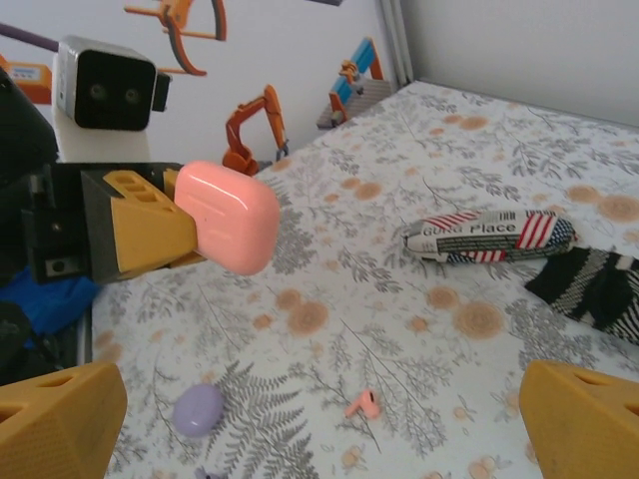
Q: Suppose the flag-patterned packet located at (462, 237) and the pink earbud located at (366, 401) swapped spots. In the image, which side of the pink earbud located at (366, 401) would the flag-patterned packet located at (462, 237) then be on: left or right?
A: left
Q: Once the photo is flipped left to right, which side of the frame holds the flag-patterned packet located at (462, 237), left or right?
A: left
